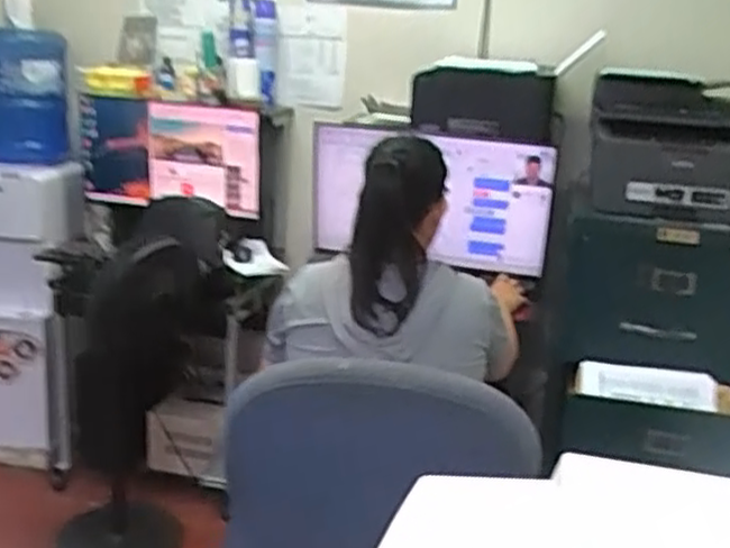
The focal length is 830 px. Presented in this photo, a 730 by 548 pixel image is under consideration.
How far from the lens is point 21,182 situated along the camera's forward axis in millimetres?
2297

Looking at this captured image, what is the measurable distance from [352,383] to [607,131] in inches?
34.22

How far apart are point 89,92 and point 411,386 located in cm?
156.8

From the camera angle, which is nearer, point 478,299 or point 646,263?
point 478,299

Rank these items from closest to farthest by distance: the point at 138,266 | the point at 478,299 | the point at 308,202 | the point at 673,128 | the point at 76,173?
the point at 478,299 → the point at 673,128 → the point at 138,266 → the point at 308,202 → the point at 76,173

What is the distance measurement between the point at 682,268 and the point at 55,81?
67.62 inches

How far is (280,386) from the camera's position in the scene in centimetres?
119.1

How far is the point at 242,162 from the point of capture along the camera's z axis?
7.190 ft

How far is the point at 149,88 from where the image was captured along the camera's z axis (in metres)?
2.312

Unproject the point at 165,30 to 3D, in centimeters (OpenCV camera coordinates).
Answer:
(-51.7, -63.1, 217.8)

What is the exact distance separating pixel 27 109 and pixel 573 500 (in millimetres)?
2045

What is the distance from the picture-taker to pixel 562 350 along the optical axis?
1931 millimetres

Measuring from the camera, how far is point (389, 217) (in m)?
1.444

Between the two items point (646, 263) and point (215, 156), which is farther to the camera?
point (215, 156)

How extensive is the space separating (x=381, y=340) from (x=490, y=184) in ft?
2.096

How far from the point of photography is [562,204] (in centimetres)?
194.5

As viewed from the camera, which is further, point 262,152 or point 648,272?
point 262,152

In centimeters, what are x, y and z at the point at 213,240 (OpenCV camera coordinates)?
(-40.8, -9.0, 226.1)

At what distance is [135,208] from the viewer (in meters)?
2.354

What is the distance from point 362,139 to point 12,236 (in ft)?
3.545

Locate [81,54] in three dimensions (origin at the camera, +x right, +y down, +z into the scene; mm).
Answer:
(-799, -619, 2371)

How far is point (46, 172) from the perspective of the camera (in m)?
2.477

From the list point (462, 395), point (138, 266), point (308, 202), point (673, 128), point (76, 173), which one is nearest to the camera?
point (462, 395)
